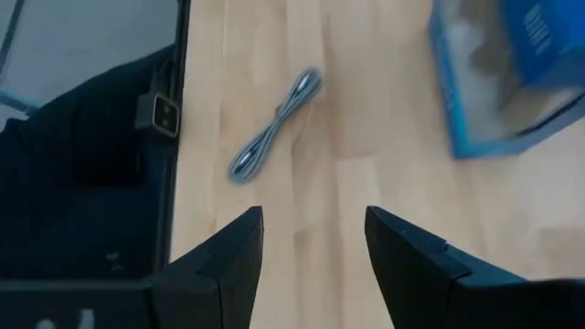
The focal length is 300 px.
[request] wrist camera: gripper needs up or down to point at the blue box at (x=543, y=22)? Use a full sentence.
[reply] Seen from the hand camera, aiming at the blue box at (x=543, y=22) calls for a shift up.
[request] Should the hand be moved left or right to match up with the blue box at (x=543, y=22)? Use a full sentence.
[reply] To bring the tool in line with the blue box at (x=543, y=22), nudge it right.
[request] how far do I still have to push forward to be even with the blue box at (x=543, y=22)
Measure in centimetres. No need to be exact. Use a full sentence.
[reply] The forward distance from the fingertips along the gripper's pointing direction to the blue box at (x=543, y=22) is 7 cm.
